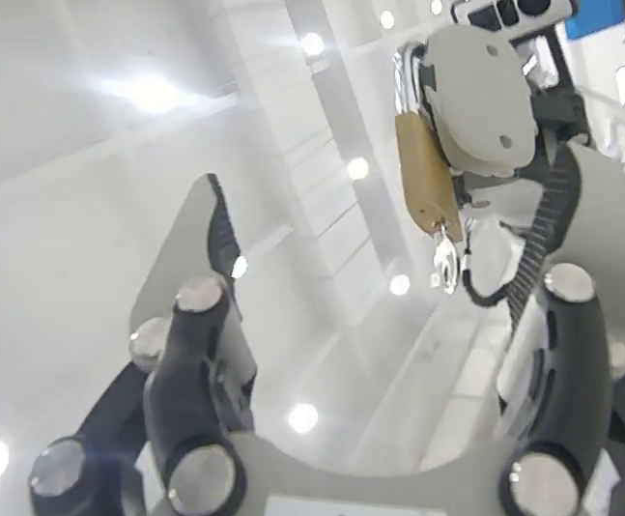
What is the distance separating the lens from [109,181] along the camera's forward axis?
3.759m

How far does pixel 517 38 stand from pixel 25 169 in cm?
382.3

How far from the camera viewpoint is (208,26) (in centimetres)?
412.7

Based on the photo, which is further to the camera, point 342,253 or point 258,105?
point 342,253

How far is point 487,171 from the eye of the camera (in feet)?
0.527

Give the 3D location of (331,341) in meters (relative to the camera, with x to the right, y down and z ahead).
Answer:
(0.239, 0.841, 4.999)

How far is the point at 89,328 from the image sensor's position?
148.26 inches

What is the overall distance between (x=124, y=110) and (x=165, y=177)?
0.652 m

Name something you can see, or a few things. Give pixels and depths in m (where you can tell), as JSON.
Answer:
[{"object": "small silver key", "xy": [446, 257]}, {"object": "padlock", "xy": [423, 175], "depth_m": 0.160}]

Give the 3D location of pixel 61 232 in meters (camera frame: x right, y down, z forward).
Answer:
(-1.854, -0.194, 3.569)

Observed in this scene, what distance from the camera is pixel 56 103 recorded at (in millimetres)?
3410

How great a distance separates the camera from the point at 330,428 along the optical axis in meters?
5.000

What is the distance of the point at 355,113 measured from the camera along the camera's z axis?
5065 mm

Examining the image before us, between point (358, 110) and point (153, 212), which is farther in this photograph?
point (358, 110)

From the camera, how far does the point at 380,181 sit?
5.421 meters

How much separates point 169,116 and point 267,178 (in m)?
1.145

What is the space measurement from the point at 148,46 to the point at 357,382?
153.77 inches

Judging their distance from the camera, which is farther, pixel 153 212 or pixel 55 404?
pixel 153 212
